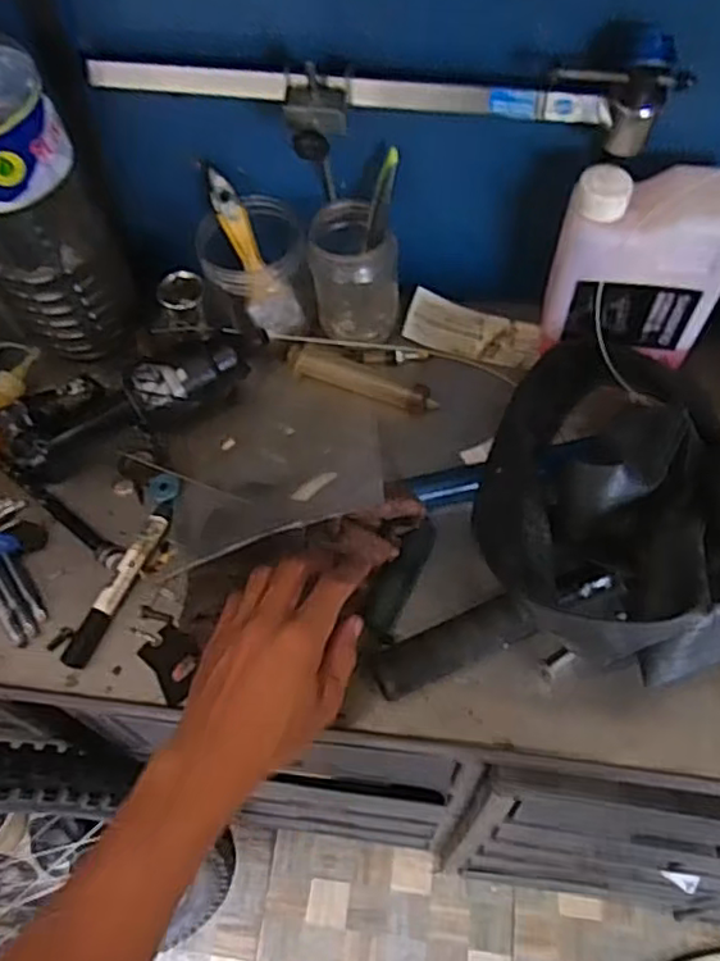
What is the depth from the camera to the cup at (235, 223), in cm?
66.3
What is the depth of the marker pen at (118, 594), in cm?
58.9
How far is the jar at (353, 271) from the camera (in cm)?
66.7
